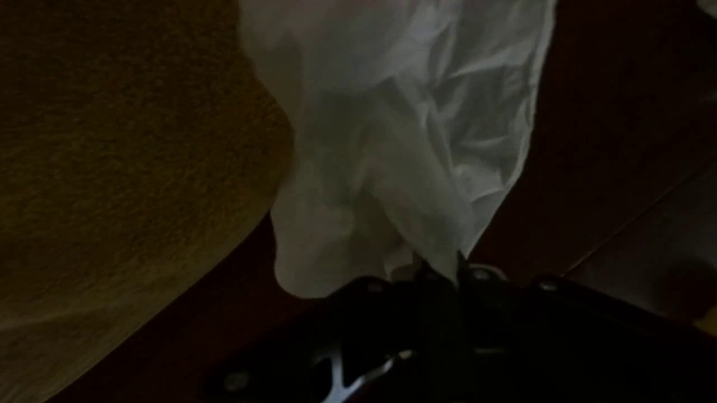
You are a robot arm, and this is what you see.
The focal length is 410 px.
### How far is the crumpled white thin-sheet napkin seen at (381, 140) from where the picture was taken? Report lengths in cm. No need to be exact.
Around 16 cm.

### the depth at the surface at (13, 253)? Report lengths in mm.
Around 186 mm.

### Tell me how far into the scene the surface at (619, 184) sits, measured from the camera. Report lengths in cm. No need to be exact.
Around 25 cm.

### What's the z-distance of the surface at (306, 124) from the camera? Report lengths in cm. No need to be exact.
Around 17 cm.

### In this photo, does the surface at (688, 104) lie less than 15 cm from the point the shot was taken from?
Nope.

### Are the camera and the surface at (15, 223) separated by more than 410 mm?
Nope.

